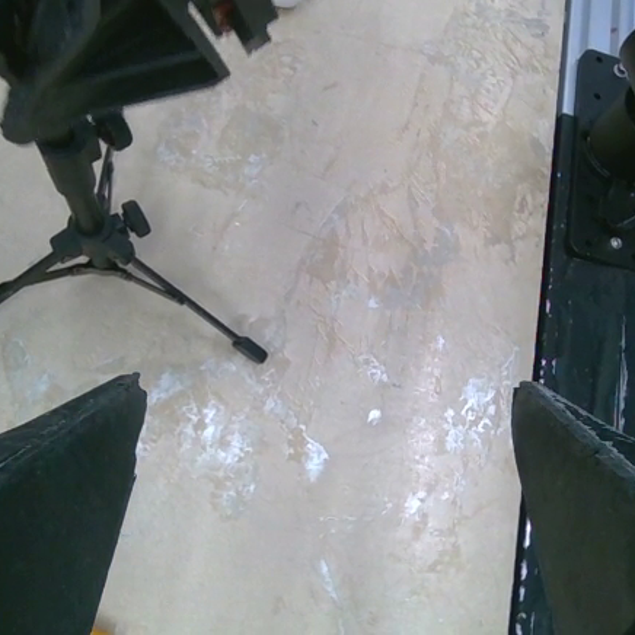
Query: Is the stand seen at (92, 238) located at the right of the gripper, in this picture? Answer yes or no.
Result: No.
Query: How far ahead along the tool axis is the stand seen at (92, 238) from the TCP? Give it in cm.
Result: 15.4 centimetres.
